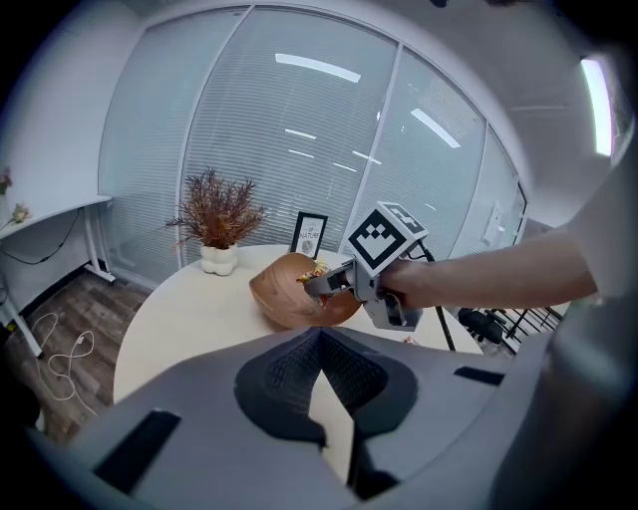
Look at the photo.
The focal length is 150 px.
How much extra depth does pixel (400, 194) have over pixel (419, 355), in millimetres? 812 millimeters behind.
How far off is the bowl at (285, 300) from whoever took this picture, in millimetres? About 353 millimeters.
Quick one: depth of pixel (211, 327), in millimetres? Depth: 231 millimeters.
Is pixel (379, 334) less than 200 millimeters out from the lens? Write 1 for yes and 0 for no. 0
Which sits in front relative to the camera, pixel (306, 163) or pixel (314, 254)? The nearer one is pixel (314, 254).
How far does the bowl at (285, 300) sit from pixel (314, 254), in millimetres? Looks like 323 millimeters.
